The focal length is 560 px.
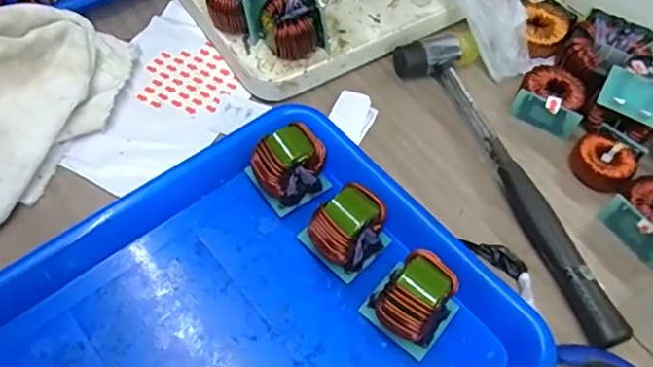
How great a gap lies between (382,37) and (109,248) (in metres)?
0.27

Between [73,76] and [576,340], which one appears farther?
[73,76]

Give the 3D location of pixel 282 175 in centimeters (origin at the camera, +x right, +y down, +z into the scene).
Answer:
(-2.9, -0.5, 36.5)

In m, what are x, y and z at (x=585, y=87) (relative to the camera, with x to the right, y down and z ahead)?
(0.205, -0.077, 0.446)

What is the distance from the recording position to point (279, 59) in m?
0.44

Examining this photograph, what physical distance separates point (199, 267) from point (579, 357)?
0.24m

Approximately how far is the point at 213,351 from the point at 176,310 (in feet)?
0.12

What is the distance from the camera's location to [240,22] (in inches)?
17.11

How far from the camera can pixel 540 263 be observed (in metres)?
0.39

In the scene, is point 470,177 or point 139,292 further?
point 470,177

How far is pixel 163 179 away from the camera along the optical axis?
0.37 metres

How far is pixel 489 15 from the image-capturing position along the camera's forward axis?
0.46 meters

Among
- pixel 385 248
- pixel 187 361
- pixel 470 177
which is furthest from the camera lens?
pixel 470 177

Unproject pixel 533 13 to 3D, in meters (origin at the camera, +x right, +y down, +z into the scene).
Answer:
(0.184, -0.152, 0.494)

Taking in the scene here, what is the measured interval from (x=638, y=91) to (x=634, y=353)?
194mm

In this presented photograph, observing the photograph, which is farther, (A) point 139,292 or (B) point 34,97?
(B) point 34,97

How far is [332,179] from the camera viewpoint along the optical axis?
1.289 feet

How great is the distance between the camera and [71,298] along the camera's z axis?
0.35 m

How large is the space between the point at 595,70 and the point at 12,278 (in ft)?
1.45

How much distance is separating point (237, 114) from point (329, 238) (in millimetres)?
148

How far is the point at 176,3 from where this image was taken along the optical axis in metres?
0.50

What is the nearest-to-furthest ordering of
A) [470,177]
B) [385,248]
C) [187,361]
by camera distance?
[187,361], [385,248], [470,177]

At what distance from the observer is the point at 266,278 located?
14.43 inches
